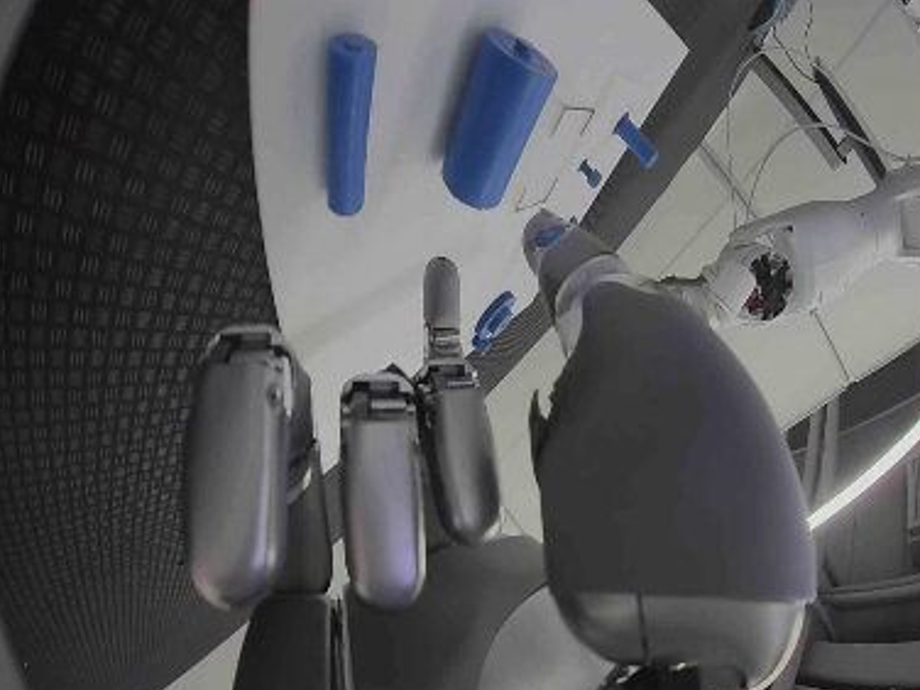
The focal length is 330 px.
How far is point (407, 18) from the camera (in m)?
0.085
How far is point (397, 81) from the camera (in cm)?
10.1
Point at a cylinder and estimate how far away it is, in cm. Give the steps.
Position in the image: (510, 81)
Opposite edges: (462, 200), (524, 43)
Apparent span = √((524 − 462)² + (200 − 43)²) = 169 px
True span ≈ 6.0 cm
Distance from the camera = focal length × true span ÷ apparent span = 330 × 6.0 ÷ 169 = 11.7 cm
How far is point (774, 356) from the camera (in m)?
1.210
